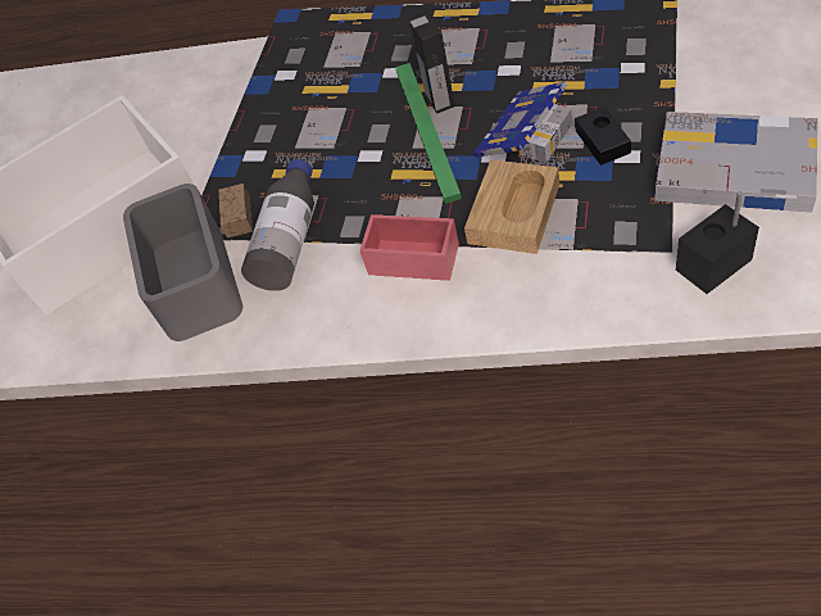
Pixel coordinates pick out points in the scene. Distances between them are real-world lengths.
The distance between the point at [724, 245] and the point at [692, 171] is 12.7 centimetres.
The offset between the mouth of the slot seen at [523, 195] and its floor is 2.1 centimetres.
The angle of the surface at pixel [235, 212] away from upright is 89°.
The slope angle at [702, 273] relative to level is 90°.
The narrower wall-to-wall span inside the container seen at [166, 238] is 7.3 centimetres.
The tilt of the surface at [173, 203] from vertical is 0°.
